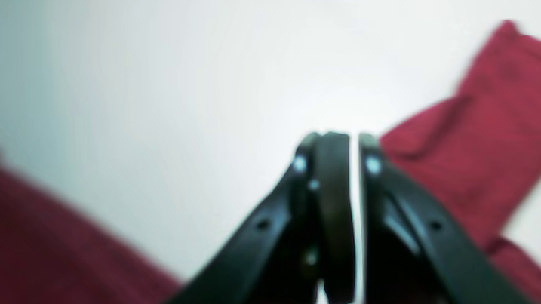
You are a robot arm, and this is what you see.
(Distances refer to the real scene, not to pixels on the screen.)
Operator: distance from the spot at pixel (343, 23) to the spot at pixel (189, 60)?
Robot: My estimate is 128 mm.
Operator: What is the distance between the camera and the spot at pixel (243, 272)?
Robot: Somewhere near 72 mm.
Operator: camera to the spot at pixel (401, 96) distance pls
Robot: Depth: 285 mm.
Operator: In three-dimensional space, how far apart are the spot at pixel (531, 6) and the spot at pixel (243, 272)?
Robot: I get 372 mm.
